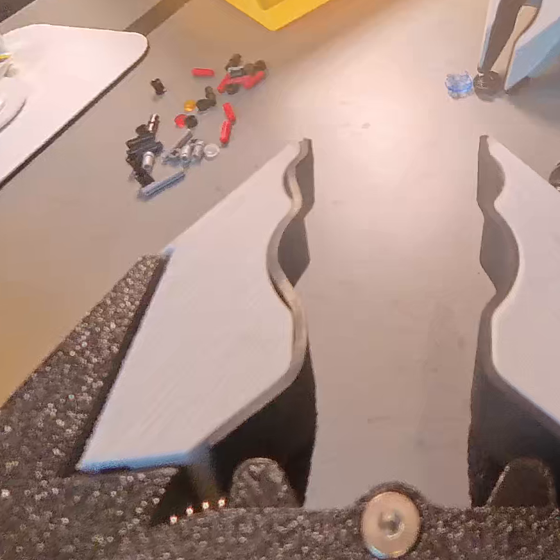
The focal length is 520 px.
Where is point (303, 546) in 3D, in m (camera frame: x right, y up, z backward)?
(0.004, -0.025, -0.056)

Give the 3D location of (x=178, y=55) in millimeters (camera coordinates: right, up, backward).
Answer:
(-67, 165, -377)

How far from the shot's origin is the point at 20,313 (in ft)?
0.929

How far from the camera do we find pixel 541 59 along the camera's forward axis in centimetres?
22.0

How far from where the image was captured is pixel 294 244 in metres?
0.104

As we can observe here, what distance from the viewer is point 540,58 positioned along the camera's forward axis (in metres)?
0.219

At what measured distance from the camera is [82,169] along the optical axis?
0.334 meters

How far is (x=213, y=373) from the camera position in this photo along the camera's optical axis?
7.9 cm

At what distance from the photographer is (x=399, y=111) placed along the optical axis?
26.8 cm

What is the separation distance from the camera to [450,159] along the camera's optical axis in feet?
0.776

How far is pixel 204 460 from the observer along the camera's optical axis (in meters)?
0.070
